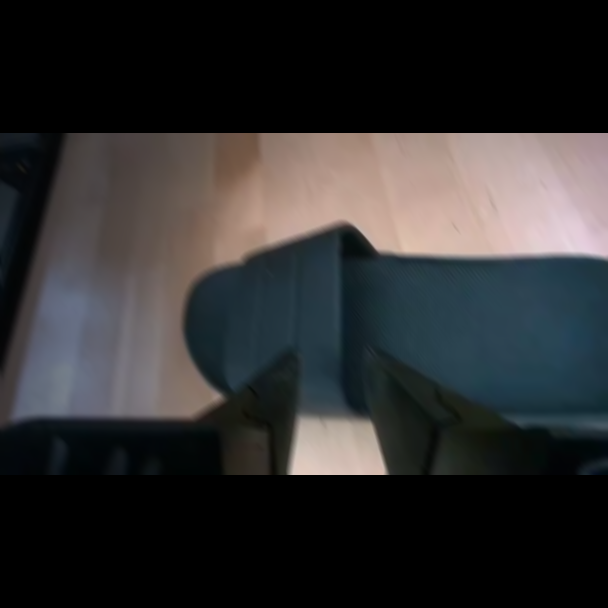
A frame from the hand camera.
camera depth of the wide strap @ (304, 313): 142 millimetres
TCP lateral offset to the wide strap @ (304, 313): left: 11 millimetres
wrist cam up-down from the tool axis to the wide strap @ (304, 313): up: 4 millimetres
